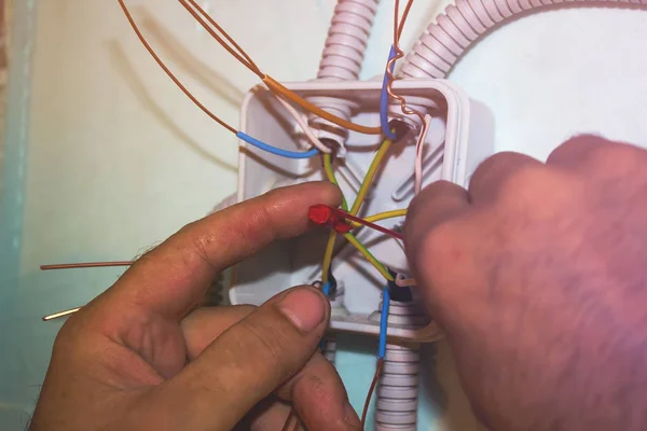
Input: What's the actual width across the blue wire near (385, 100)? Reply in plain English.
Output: Width-wise, the blue wire near (385, 100) comes in at 0.3 cm.
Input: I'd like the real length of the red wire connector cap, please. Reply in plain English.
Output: Measured end to end, the red wire connector cap is approximately 1.8 cm.
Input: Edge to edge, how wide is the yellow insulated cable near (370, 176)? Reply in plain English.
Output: Width-wise, the yellow insulated cable near (370, 176) comes in at 0.3 cm.
